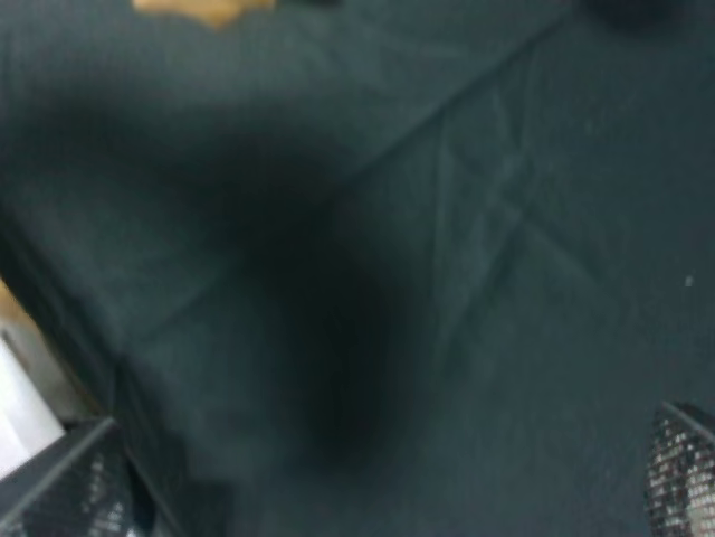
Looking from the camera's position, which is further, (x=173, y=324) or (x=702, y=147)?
(x=702, y=147)

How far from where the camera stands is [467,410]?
1.103 feet

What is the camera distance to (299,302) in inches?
14.23

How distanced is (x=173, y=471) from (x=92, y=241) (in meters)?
0.14

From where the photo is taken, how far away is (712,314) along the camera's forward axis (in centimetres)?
36.2

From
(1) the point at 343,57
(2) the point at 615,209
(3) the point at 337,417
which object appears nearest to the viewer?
(3) the point at 337,417

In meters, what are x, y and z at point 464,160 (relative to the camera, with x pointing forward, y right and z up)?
(0.395, 0.064, 0.066)

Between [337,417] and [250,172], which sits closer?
[337,417]

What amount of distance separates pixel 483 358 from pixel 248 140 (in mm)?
190

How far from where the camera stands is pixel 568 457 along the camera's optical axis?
12.96 inches

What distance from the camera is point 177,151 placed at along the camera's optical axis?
40.6cm

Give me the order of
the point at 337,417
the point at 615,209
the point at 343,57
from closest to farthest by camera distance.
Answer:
1. the point at 337,417
2. the point at 615,209
3. the point at 343,57

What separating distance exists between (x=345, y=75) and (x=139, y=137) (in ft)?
0.43

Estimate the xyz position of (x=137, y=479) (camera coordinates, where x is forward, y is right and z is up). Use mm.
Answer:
(340, -108, -103)

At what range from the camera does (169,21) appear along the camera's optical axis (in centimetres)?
44.7

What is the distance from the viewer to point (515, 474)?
1.065 ft

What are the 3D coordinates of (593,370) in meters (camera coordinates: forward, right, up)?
(0.347, 0.122, -0.050)

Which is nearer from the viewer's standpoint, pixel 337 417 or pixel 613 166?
pixel 337 417

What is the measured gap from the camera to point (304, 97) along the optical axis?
1.367 feet

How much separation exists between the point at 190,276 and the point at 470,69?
0.21 meters

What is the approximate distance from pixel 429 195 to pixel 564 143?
0.294 feet

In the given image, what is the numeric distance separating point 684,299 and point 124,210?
0.32m

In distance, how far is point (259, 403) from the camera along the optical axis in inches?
13.37
